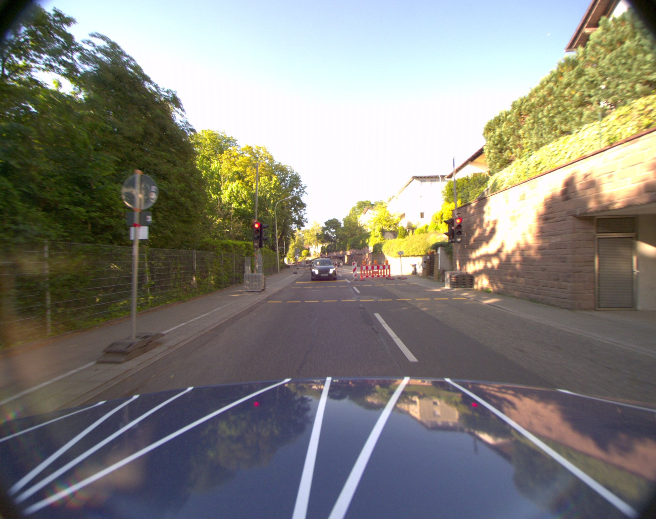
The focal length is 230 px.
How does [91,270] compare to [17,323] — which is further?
[91,270]

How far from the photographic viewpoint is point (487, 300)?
8259 millimetres

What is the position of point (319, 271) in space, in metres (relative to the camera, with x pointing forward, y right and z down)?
(16.16, -0.69, 0.65)

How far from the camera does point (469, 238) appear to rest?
1042 centimetres

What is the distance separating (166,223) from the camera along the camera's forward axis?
8.09 metres

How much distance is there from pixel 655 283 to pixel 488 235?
4135mm

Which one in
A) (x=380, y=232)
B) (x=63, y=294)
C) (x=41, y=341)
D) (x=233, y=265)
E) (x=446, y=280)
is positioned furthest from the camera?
(x=380, y=232)

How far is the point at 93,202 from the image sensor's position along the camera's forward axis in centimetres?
543

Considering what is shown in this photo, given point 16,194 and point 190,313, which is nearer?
point 16,194

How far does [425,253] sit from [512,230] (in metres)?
9.01

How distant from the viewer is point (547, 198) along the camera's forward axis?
21.7 ft

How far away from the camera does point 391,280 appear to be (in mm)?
16015

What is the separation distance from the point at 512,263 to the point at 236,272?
43.7 feet

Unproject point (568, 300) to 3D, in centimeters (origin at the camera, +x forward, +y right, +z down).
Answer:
(612, 636, 103)

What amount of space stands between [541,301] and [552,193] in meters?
3.12

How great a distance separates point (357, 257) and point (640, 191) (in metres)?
39.7

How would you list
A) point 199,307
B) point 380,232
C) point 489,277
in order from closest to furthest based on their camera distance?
point 199,307
point 489,277
point 380,232

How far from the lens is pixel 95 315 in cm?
596

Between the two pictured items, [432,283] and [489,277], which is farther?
[432,283]

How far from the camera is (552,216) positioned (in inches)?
254

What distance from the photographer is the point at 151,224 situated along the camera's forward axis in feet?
25.8

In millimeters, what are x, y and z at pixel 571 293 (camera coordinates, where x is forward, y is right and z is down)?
(6013, 6328, 804)

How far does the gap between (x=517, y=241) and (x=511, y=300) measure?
2.04 metres
